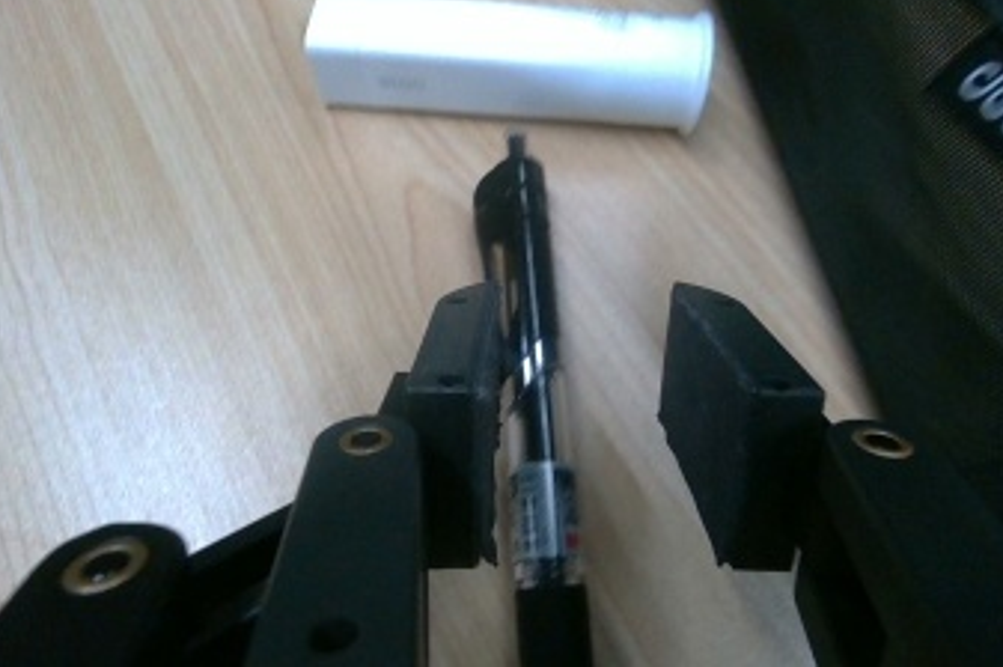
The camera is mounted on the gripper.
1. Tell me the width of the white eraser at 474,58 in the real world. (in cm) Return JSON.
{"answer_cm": 2.4}
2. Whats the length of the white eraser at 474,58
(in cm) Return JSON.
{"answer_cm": 8.9}
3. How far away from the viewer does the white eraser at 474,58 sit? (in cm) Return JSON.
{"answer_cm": 14.2}
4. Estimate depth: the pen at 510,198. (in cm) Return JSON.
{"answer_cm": 13.0}
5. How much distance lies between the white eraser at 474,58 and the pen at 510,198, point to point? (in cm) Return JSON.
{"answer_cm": 3.6}
